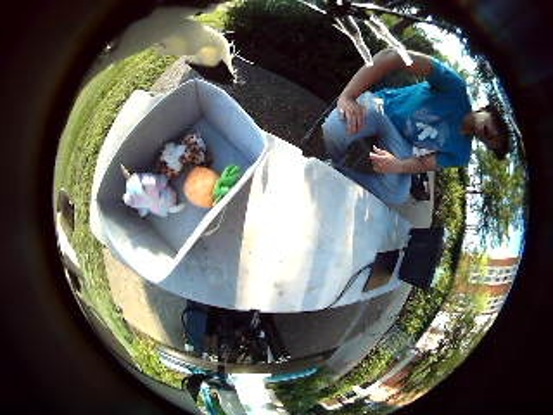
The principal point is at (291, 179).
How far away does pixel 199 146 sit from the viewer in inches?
10.04

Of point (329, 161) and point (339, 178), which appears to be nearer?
point (339, 178)

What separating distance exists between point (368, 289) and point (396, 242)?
371mm

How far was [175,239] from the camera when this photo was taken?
26.4cm

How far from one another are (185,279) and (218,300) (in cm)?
12.5

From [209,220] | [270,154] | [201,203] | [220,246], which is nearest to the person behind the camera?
[209,220]

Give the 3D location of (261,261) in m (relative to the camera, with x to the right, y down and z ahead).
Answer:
(-0.082, 0.213, 0.362)

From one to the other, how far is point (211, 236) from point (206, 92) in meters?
0.349

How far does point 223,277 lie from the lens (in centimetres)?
31.8

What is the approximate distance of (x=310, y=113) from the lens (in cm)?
105.7

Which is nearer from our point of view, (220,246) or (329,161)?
(220,246)

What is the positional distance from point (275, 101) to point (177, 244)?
113.2 cm

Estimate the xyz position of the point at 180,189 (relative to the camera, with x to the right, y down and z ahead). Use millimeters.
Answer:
(-283, -6, 278)

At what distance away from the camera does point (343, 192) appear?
1.631 feet

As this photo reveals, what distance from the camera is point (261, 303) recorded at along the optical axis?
0.358 meters

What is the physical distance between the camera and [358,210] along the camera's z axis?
1.737 feet

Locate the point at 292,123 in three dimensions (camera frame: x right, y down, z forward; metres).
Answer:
(0.033, -0.554, 0.987)

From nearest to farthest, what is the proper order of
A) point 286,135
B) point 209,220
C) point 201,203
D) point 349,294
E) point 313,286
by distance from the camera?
point 209,220, point 201,203, point 313,286, point 349,294, point 286,135

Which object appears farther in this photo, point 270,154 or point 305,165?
point 305,165

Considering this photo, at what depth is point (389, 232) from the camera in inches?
25.28

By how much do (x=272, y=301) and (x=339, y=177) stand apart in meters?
0.531

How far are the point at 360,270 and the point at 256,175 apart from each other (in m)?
0.632

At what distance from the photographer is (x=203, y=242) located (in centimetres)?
30.3
